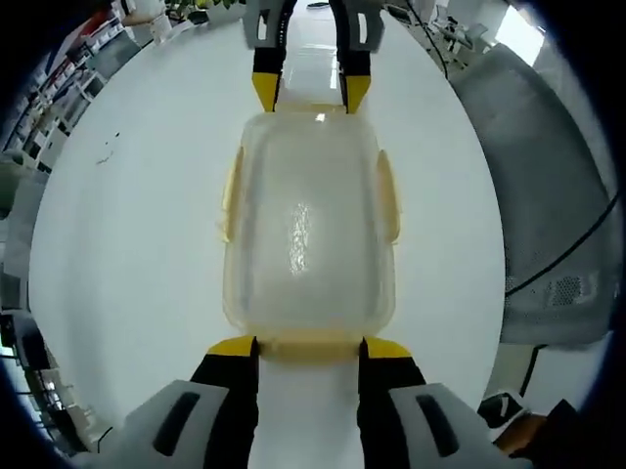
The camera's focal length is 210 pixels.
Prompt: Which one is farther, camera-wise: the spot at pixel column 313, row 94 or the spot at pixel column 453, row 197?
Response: spot at pixel column 313, row 94

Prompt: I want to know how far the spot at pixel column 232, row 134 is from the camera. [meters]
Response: 0.205

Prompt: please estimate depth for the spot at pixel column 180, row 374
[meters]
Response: 0.148

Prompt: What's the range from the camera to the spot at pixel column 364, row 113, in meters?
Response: 0.207

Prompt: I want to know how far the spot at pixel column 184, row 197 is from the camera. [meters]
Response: 0.189

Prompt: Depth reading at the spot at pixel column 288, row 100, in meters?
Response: 0.215

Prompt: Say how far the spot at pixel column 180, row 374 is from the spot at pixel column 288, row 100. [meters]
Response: 0.338

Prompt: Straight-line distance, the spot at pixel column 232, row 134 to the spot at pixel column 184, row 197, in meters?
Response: 0.091

